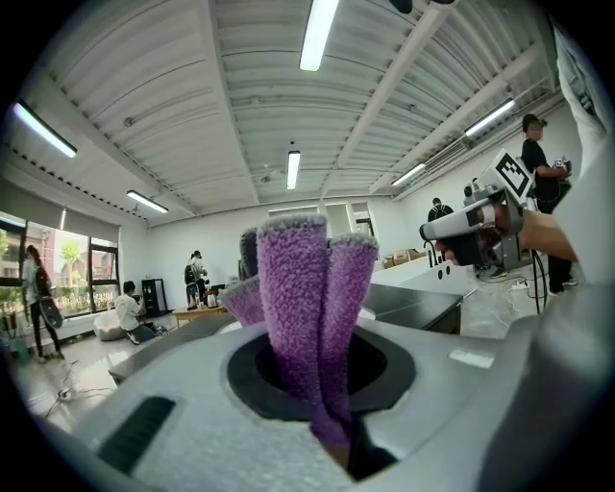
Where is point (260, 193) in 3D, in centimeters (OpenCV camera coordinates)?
(-142.2, -137.8, 378.0)

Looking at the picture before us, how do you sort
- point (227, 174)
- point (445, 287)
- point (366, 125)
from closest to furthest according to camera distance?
point (445, 287) < point (366, 125) < point (227, 174)

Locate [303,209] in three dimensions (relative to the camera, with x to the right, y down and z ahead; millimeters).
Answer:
(-278, -1044, 4328)

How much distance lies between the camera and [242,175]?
2.738 metres

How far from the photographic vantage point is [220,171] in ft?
8.055

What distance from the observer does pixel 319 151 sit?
8.499 feet

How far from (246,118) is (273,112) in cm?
38.2

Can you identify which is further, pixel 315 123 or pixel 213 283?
pixel 213 283

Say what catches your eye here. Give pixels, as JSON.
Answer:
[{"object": "cloth", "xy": [306, 308]}]

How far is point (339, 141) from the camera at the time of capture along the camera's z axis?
238.1 cm

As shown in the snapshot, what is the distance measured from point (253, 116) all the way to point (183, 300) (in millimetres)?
4764

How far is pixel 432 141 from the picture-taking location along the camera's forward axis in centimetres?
223.5

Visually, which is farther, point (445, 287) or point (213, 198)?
point (213, 198)

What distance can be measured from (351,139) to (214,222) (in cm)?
403.1

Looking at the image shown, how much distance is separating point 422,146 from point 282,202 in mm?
3946

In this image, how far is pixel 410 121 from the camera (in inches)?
72.81

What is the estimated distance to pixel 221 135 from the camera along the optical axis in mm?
1680

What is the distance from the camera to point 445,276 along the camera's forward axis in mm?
1349
